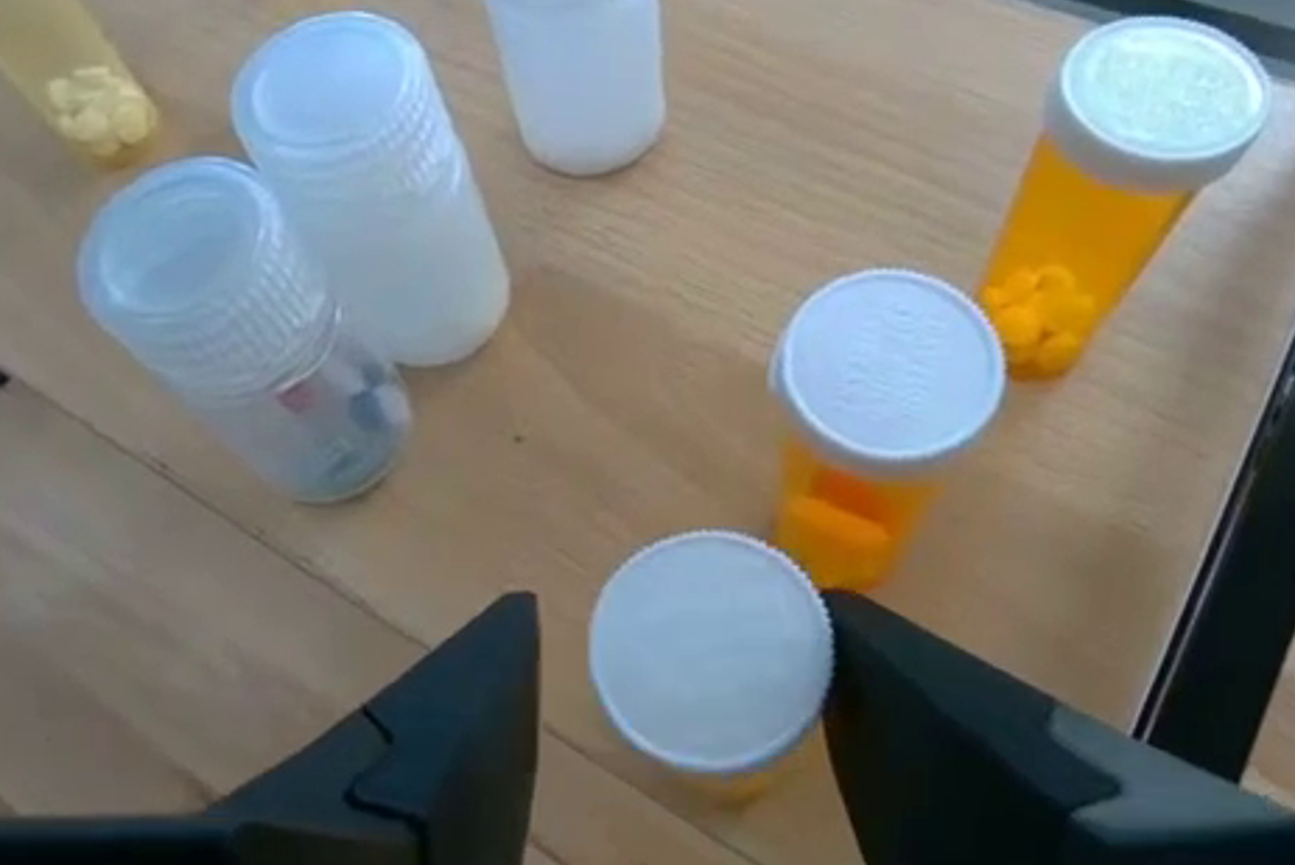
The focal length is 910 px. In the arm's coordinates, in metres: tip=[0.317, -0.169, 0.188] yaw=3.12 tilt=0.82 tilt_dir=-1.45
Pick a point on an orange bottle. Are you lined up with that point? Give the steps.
Orange bottle: pixel (711, 653)
Going straight down, the gripper lands at: (692, 624)
Error right in the image ≈ 0.002 m
Error up in the image ≈ -0.007 m
Image right, in the arm's axes = (cos(yaw), sin(yaw)) = (cos(3.12), sin(3.12)) = (-1.000, 0.022)
Image up, in the arm's axes = (-sin(yaw), cos(yaw)) = (-0.022, -1.000)
Move = error right · image right + error up · image up = 0.002 · (-1.000, 0.022) + (-0.007) · (-0.022, -1.000) = (-0.002, 0.007) m
New position = tip + move = (0.317, -0.169) + (-0.002, 0.007) = (0.315, -0.162) m
Length of the move = √((-0.002)² + 0.007²) = 0.007 m
Lined up (within 0.02 m)? 0.007 < 0.02, so yes
